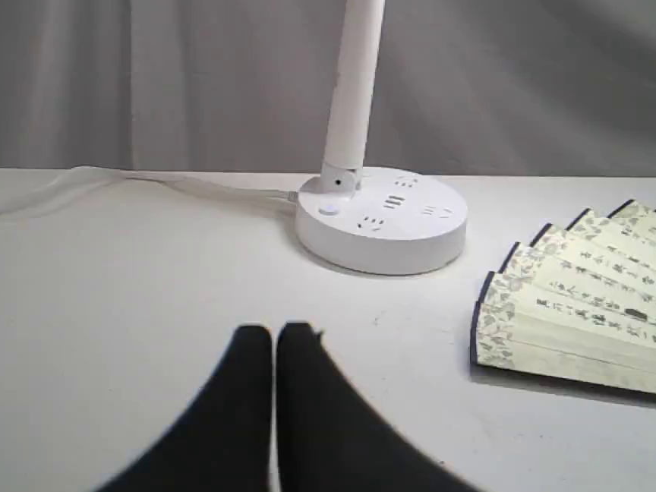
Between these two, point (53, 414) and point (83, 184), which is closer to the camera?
point (53, 414)

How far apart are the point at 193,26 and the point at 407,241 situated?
882mm

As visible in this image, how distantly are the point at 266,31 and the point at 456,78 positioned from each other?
1.348 feet

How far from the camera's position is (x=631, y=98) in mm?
1511

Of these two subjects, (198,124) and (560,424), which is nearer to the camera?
(560,424)

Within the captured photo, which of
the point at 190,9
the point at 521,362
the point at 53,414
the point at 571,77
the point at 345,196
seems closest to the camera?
the point at 53,414

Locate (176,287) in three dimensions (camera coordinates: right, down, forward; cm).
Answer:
(-11.2, 3.1, 50.3)

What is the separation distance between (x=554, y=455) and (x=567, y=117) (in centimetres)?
124.4

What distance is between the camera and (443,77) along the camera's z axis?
1404 mm

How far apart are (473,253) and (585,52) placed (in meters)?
1.046

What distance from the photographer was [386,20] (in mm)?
1329

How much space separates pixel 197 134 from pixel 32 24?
0.372 meters

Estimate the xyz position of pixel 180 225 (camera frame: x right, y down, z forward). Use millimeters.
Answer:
(-129, -18, 588)

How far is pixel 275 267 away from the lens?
53.9 cm

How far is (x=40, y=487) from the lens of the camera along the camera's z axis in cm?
34.0

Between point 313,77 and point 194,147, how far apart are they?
0.272 meters

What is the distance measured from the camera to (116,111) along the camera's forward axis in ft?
4.278

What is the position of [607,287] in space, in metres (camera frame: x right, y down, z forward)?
(0.208, 0.030, 0.540)

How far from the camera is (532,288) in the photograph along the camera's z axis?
530 mm

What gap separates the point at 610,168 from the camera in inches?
61.99

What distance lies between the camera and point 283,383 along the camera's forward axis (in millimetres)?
97

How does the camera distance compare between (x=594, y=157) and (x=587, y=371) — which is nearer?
(x=587, y=371)

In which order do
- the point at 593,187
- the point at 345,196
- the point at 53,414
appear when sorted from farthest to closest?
the point at 593,187 → the point at 345,196 → the point at 53,414
